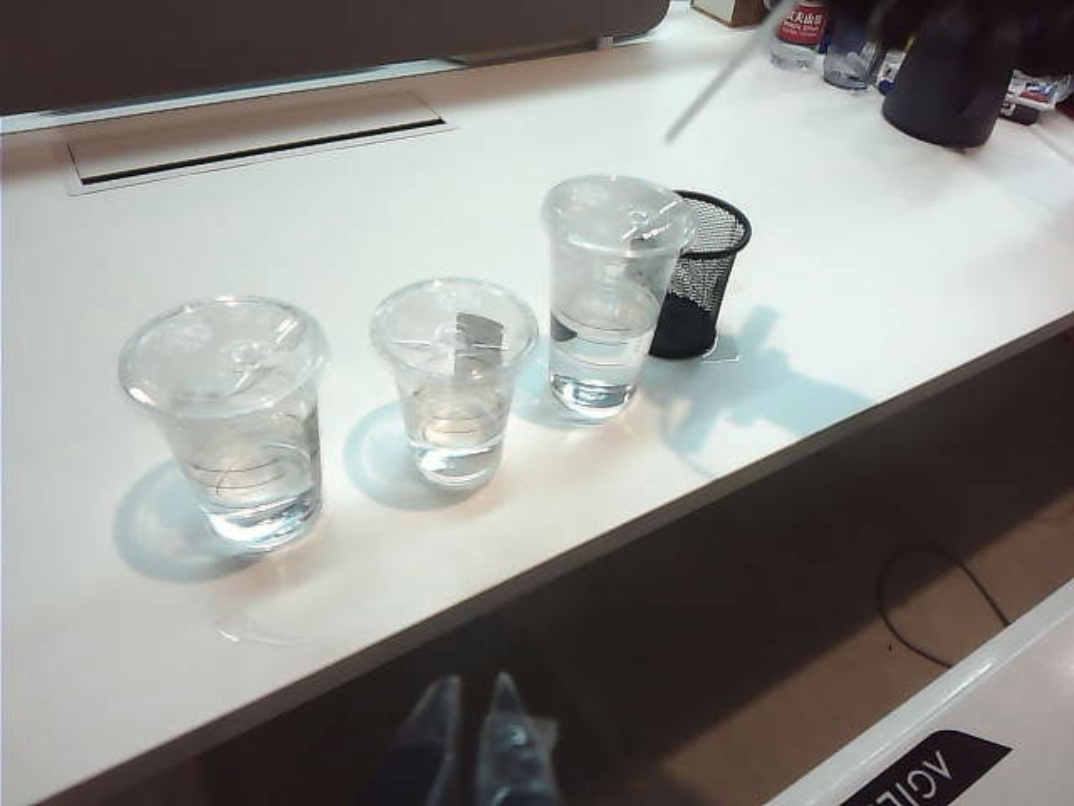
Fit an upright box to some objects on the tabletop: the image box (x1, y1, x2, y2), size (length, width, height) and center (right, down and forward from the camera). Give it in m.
clear plastic cup: [119, 297, 327, 551], [0.086, 0.077, 0.127], [-0.158, 0.020, 0.422] m
clear plastic cup: [371, 279, 537, 489], [0.084, 0.079, 0.111], [-0.051, -0.006, 0.473] m

